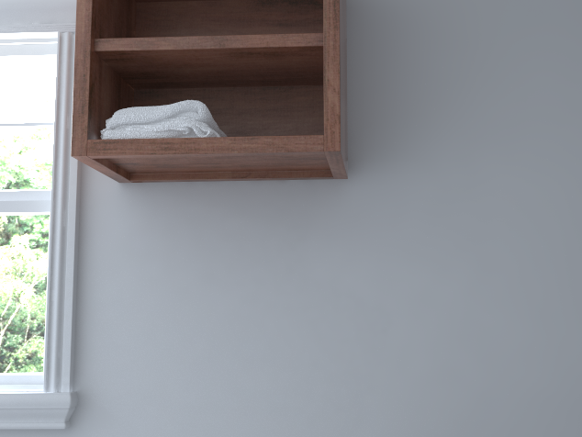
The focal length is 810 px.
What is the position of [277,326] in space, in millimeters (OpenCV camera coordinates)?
(-35, 295, 2234)

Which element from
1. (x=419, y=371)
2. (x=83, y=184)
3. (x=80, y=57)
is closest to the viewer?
(x=80, y=57)

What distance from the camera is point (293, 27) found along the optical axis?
233 centimetres

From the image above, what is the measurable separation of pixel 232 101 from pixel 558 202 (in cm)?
95

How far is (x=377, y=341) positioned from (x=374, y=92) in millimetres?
696

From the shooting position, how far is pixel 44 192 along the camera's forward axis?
2.44 metres

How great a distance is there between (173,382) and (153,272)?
307 mm

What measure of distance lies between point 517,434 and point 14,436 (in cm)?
136

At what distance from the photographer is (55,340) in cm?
228

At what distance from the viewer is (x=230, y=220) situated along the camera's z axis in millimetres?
2291

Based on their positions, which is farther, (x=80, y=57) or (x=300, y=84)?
(x=300, y=84)

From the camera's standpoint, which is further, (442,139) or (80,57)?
(442,139)

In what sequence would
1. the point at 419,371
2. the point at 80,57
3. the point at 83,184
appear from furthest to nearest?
the point at 83,184
the point at 419,371
the point at 80,57

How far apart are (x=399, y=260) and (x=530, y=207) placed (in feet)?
1.27

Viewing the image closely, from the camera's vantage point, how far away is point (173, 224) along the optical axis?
7.57 ft

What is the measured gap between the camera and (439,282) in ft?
7.21

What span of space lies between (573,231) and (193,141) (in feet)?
3.44

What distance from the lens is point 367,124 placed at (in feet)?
7.49

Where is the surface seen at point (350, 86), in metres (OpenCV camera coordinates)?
(0.17, -0.37, 2.30)

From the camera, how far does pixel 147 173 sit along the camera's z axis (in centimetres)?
230

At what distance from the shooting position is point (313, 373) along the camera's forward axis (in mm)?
2206

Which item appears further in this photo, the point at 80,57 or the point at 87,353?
the point at 87,353

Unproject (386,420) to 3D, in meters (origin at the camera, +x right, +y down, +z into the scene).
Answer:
(0.25, 0.54, 2.17)
